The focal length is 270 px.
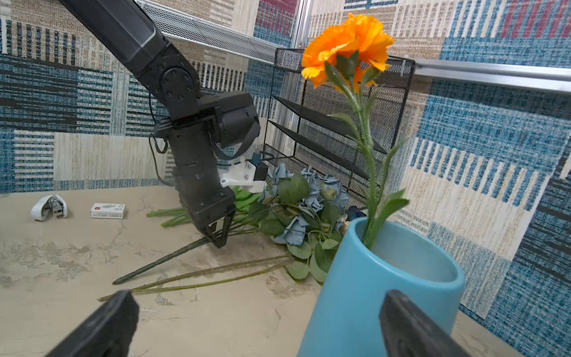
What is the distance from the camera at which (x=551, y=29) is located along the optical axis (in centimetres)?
44.8

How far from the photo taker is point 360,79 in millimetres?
230

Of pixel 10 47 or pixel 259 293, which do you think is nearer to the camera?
pixel 259 293

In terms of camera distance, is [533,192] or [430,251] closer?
[430,251]

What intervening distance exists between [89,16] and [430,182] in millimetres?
630

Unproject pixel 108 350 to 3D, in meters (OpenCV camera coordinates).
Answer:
(-0.052, 0.047, 0.080)

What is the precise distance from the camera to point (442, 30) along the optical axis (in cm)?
55.6

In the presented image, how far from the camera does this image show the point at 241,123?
1.202 feet

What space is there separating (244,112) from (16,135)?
546 millimetres

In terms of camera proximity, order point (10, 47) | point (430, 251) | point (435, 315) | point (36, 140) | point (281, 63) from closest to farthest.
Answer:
1. point (435, 315)
2. point (430, 251)
3. point (10, 47)
4. point (36, 140)
5. point (281, 63)

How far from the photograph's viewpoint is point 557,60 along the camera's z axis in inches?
17.62

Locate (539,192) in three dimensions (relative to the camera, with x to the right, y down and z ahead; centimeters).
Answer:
(40.0, 1.8, 48.5)

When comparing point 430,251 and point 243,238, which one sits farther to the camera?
point 243,238

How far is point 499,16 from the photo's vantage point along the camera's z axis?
1.607 feet

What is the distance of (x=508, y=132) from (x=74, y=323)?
69.6 centimetres

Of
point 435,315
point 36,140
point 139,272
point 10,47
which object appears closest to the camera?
point 435,315

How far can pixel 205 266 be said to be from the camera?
0.463 meters

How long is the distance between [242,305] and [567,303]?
48.5 centimetres

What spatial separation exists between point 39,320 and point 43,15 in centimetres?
53.5

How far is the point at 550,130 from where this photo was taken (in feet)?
1.529

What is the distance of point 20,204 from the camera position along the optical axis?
0.477 meters

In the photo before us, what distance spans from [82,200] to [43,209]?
8.4cm

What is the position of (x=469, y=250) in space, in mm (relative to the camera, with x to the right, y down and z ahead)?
(337, 122, 562)
